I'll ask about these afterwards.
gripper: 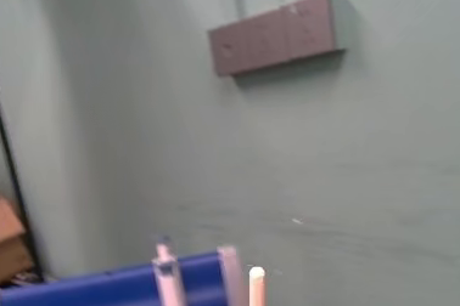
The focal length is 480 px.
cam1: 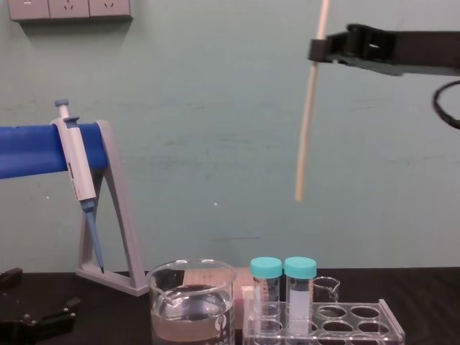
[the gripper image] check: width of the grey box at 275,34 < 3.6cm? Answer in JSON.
{"answer": false}

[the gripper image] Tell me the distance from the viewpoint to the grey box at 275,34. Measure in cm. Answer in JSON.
{"answer_cm": 78.4}

